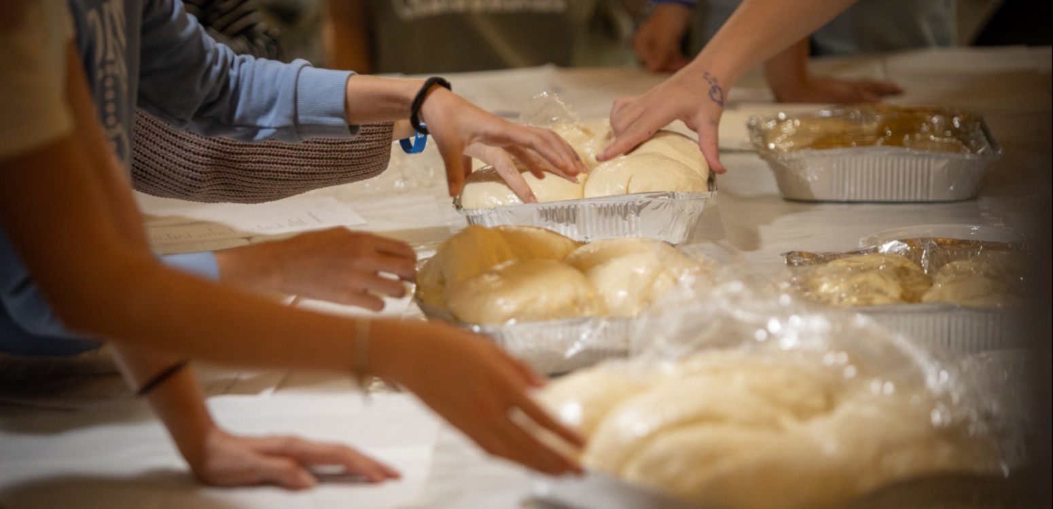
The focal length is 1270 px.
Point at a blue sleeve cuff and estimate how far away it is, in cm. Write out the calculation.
Pixel: (323, 103)
Opposite edges: (317, 68), (327, 137)
Apparent size = √((327 - 317)² + (137 - 68)²) = 70 px
Actual size ≈ 6.6 cm
Distance from the camera = focal length · actual size / apparent size = 1270 · 6.6 / 70 = 119.7 cm
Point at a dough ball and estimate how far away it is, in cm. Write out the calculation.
Pixel: (524, 294)
Opposite edges: (446, 298), (594, 290)
Apparent size = √((594 - 446)² + (298 - 290)²) = 148 px
Actual size ≈ 11.1 cm
Distance from the camera = focal length · actual size / apparent size = 1270 · 11.1 / 148 = 95.2 cm
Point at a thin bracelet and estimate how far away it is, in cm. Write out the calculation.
Pixel: (362, 353)
Opposite edges: (361, 317), (363, 396)
Apparent size = √((363 - 361)² + (396 - 317)²) = 79 px
Actual size ≈ 4.8 cm
Distance from the camera = focal length · actual size / apparent size = 1270 · 4.8 / 79 = 77.2 cm
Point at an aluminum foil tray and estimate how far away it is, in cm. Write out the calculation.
Pixel: (603, 216)
Opposite edges: (458, 212), (700, 214)
Apparent size = √((700 - 458)² + (214 - 212)²) = 242 px
Actual size ≈ 22.5 cm
Distance from the camera = focal length · actual size / apparent size = 1270 · 22.5 / 242 = 118.1 cm
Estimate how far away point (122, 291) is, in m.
0.75
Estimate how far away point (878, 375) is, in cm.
82.1
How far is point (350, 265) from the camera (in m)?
0.94
